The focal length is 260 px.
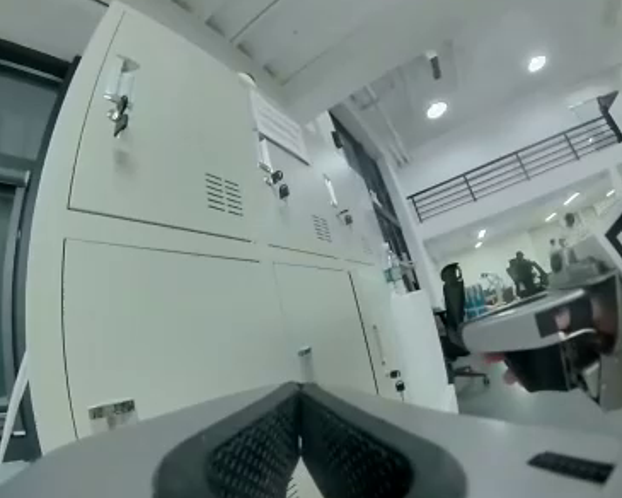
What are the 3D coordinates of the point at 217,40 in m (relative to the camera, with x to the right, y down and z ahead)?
(-0.513, -1.214, 1.204)

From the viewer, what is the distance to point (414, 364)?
0.887 m

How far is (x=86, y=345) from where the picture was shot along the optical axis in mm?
163

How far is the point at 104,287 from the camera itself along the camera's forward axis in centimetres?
19.3

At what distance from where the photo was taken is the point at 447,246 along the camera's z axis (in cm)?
567.3

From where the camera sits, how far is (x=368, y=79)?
4.984 feet

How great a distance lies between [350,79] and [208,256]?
1.675 meters

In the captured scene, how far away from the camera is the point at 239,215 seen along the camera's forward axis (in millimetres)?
387

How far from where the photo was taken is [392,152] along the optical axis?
235.91 inches

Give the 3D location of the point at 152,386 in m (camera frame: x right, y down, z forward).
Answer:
(-0.147, 0.129, 0.197)

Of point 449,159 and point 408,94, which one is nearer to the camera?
point 408,94

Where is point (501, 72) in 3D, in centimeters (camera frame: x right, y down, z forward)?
(389.4, -357.0, 406.1)

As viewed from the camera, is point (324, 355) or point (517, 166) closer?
point (324, 355)

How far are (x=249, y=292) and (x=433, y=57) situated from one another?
5.191 meters

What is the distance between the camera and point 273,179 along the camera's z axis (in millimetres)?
483

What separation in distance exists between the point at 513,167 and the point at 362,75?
218.36 inches

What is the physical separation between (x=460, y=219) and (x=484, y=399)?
4611 millimetres

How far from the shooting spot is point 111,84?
0.254 m

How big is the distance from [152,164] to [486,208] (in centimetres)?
655.5

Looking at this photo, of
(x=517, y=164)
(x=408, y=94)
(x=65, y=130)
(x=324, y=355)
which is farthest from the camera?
(x=517, y=164)

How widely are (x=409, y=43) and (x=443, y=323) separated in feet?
7.350

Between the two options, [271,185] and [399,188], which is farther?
[399,188]

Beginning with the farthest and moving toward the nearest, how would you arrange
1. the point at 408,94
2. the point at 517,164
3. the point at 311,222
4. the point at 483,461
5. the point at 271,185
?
1. the point at 517,164
2. the point at 408,94
3. the point at 311,222
4. the point at 271,185
5. the point at 483,461
